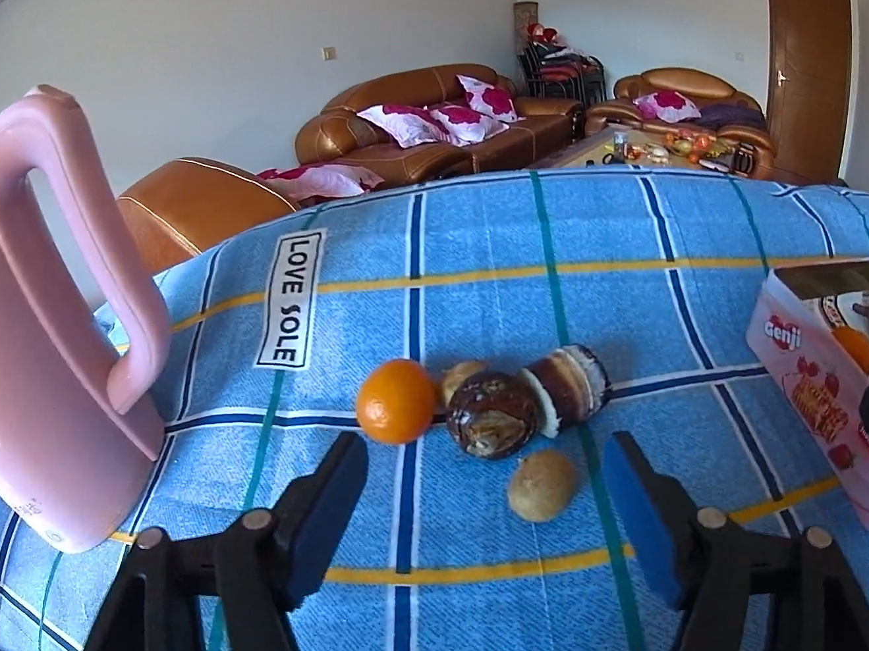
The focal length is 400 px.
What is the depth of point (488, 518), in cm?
15.0
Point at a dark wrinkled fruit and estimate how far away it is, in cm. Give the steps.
Location: (494, 413)
Opposite edges: (460, 446), (523, 383)
Apparent size = sqrt((523 - 460)**2 + (446 - 383)**2) = 89 px
Actual size ~ 3.6 cm
Distance from the camera = focal length * actual size / apparent size = 400 * 3.6 / 89 = 16.2 cm
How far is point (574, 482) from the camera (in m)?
0.14
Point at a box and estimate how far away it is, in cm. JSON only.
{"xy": [801, 303], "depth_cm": 15.8}
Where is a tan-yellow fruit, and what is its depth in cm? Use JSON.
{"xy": [545, 482], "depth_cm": 13.9}
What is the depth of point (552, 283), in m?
0.23
